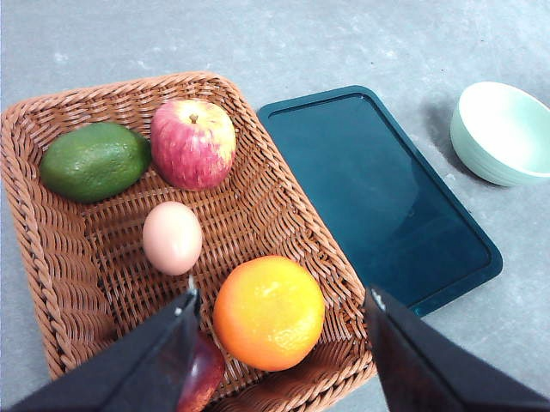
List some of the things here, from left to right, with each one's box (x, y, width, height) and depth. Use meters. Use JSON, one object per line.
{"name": "brown wicker basket", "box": [2, 72, 373, 339], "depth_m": 0.288}
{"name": "green avocado", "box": [40, 123, 111, 80], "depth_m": 0.296}
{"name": "pink egg", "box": [143, 202, 60, 74], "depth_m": 0.288}
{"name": "red apple", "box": [150, 100, 85, 91], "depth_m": 0.303}
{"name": "red apple", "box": [176, 332, 49, 80], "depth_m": 0.233}
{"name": "orange fruit", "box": [213, 256, 111, 115], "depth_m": 0.252}
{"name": "dark teal tray", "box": [259, 86, 243, 230], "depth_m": 0.393}
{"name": "light green bowl", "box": [450, 82, 100, 104], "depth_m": 0.516}

